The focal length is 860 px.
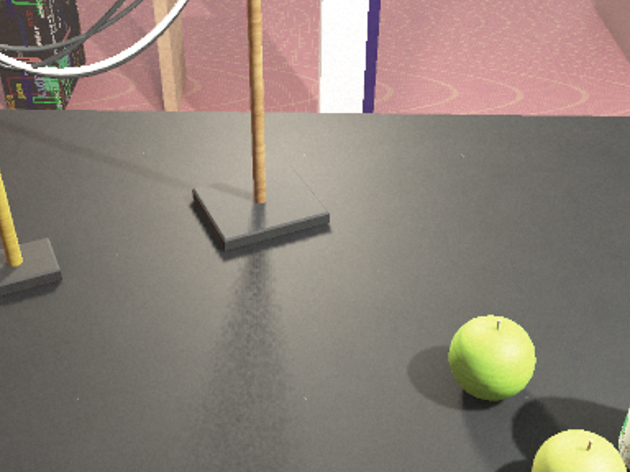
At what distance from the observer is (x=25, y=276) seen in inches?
31.21

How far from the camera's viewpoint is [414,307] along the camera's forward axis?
0.789 meters

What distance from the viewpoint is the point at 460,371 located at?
0.679 metres

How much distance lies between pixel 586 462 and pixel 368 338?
0.231 meters

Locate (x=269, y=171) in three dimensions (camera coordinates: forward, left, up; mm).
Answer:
(933, 49, 70)

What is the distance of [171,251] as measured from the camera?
2.779 ft

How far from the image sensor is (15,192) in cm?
92.0

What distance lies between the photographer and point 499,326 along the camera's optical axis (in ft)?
2.211

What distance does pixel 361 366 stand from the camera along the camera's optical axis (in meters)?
0.731

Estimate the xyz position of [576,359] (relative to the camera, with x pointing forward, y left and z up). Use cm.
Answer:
(74.0, -22.6, -10.7)

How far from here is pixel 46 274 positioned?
2.619 ft

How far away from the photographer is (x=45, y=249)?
823mm

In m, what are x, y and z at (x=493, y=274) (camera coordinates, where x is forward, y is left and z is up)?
(0.827, -0.172, -0.037)

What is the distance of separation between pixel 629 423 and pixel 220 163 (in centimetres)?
52.6
